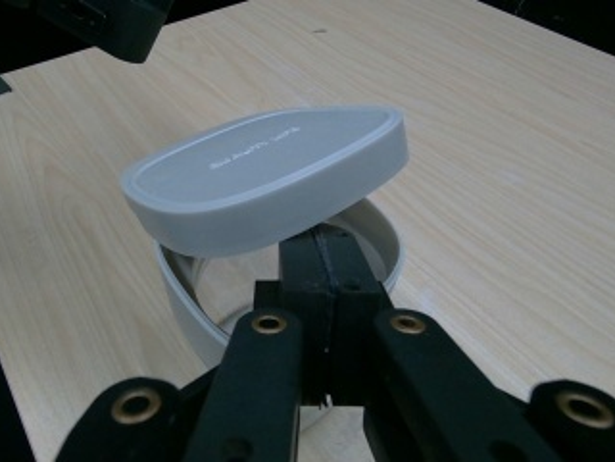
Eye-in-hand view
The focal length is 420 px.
How far away from the viewer does pixel (208, 141) sit? Report lengths in cm. Roughly is fine.
15 cm

what is distance of pixel (56, 62) to the camera
Report lengths in cm. Roughly is fine.
38 cm

Tell me the distance from the viewpoint to pixel (358, 27). Report lengths in cm. Roughly is fine.
46 cm

Compared with pixel (481, 239), is pixel (391, 407) closer to the camera?
yes

Looking at this photo, what's the depth of pixel (562, 224)? Report lengths in cm. Roughly is fine.
29 cm

Estimate the distance from the camera to pixel (546, 203). Report lengths in cm. Roughly is fine.
31 cm

